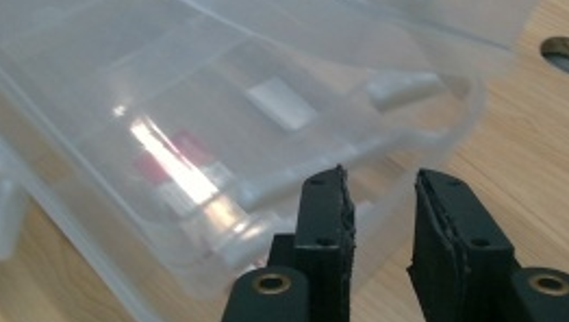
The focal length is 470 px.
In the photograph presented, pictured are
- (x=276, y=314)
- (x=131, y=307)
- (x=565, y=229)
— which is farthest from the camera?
(x=565, y=229)

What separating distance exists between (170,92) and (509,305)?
12.31 inches

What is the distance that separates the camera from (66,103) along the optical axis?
0.346 m

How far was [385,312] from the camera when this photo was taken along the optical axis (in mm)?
259

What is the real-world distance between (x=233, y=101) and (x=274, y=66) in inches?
1.74

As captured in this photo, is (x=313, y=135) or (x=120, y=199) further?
(x=313, y=135)

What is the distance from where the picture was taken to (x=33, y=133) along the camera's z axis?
33.9cm

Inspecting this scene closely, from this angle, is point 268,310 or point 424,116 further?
point 424,116

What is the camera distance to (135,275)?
0.276 m

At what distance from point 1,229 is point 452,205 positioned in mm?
215

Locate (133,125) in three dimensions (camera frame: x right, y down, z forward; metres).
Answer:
(-0.100, -0.024, 0.333)

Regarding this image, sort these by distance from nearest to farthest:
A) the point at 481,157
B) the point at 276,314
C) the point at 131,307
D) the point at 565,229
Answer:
the point at 276,314
the point at 131,307
the point at 565,229
the point at 481,157

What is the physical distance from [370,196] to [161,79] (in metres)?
0.173

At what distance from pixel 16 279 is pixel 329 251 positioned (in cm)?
26.1

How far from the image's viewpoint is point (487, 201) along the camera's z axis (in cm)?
29.9

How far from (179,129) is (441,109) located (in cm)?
18.9

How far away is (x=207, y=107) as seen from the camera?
1.120 feet

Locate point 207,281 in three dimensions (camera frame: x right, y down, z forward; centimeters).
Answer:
(-4.3, 6.8, 27.1)

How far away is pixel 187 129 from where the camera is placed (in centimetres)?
33.1

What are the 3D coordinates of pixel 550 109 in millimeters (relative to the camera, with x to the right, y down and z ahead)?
(205, -40, 344)

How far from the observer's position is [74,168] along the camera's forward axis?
0.320m

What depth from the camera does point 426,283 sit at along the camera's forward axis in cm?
8.9

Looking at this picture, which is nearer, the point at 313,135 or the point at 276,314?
the point at 276,314
